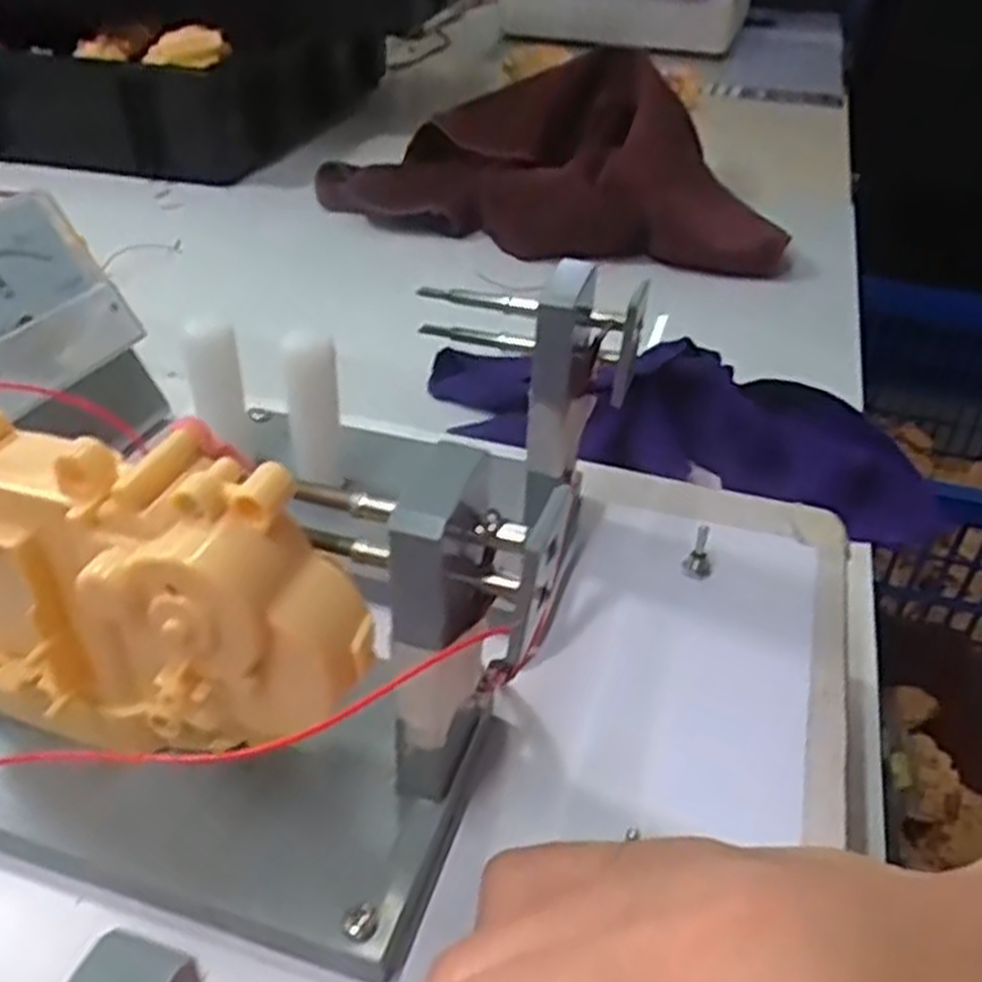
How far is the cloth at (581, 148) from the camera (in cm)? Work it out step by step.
Edges: (316, 197), (781, 229)
True size ≈ 36.8 cm
Size in pixels = √((781 - 316)² + (229 - 197)²) = 466 px
Focal length ≈ 900 px
Distance from the camera = focal length × true size / size in pixels = 900 × 36.8 / 466 = 71.1 cm
